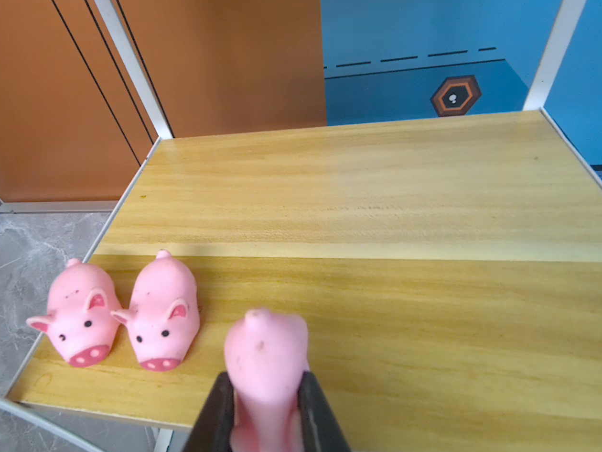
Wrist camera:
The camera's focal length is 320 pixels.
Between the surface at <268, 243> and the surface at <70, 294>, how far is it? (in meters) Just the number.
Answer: 0.101
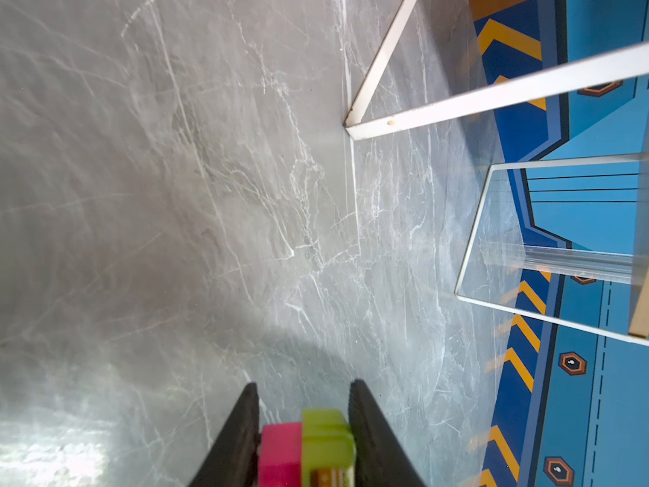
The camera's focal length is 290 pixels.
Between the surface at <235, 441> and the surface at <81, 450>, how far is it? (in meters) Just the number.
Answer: 0.086
